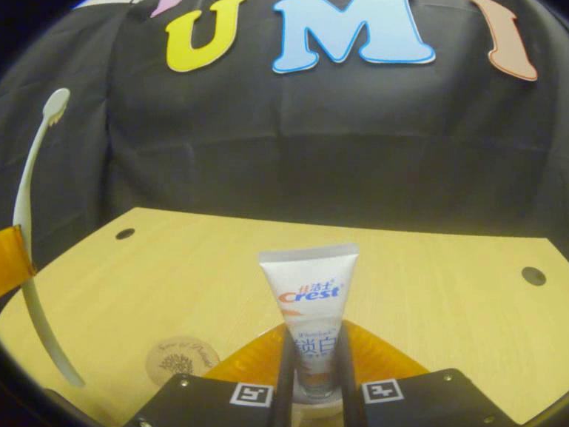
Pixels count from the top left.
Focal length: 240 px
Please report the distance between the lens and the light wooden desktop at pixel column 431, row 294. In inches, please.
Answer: 9.8
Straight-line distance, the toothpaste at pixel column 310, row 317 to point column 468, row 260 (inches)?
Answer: 13.5
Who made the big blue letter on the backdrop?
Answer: I can't tell from the photo.
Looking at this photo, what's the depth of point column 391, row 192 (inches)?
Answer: 17.4
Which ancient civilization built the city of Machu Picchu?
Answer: The Inca built Machu Picchu.
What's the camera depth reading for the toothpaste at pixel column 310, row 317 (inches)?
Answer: 4.2
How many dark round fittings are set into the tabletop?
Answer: I can see two dark round fittings in the tabletop.
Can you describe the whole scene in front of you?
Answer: My gripper is around a white Crest toothpaste tube above a light wooden table. On the left, an orange gripper finger is by a pale toothbrush. A dark cloth with colourful cut-out letters hangs behind the table.
